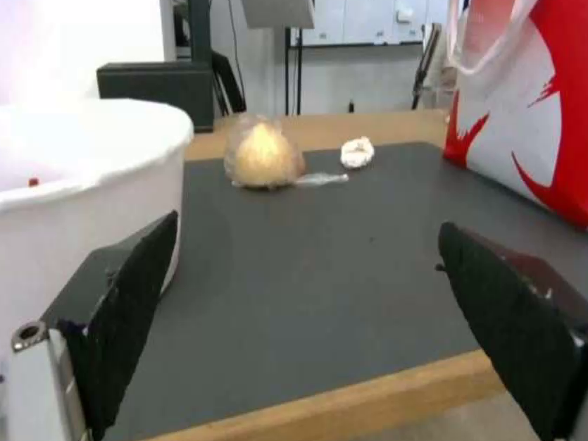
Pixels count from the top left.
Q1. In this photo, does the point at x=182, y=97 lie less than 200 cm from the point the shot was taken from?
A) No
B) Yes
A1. B)

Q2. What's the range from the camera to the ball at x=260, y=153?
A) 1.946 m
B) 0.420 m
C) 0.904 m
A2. B)

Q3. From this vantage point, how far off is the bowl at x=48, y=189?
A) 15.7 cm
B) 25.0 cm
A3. A)

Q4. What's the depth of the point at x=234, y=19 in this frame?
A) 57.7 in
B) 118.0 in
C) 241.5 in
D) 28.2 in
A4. B)

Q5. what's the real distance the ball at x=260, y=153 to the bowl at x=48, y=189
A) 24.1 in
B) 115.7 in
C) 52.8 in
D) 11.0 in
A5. D)

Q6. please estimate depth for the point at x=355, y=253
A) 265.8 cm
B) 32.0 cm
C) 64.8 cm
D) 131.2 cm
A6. B)

